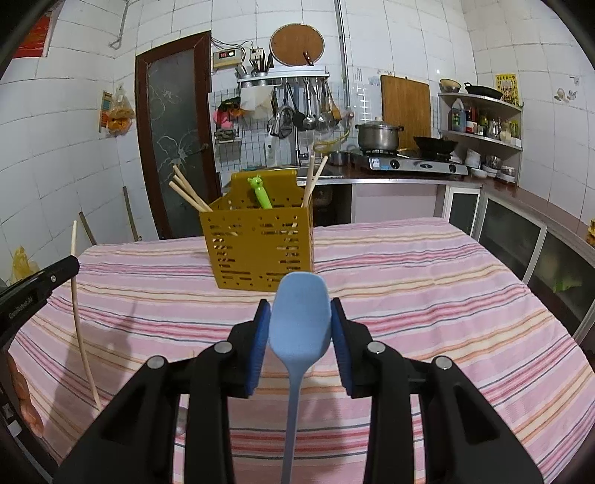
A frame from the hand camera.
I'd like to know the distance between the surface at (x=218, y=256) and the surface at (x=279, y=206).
12.3 cm
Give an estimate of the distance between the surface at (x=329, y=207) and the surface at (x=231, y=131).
75.7 cm
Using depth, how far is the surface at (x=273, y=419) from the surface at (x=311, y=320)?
13.8 cm
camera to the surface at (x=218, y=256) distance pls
32.4 cm
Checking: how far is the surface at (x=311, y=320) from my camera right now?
10.6 cm
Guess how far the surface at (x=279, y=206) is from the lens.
36.0 cm
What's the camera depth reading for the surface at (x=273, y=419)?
16.3 cm
